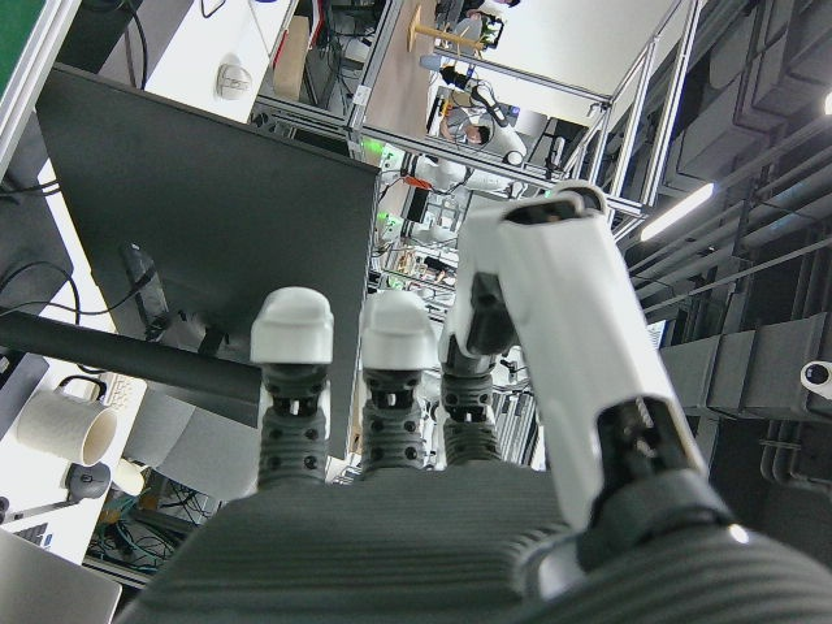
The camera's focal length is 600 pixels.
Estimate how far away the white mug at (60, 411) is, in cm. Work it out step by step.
Actual size: about 12.3 cm
Edge pixels: (28, 401), (114, 430)
Size in pixels = sqrt((114 - 28)^2 + (430 - 401)^2) = 91 px
Depth = focal length * actual size / size in pixels = 600 * 12.3 / 91 = 81.1 cm
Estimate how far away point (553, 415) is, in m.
0.099
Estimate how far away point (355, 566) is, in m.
0.120
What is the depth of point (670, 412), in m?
0.094
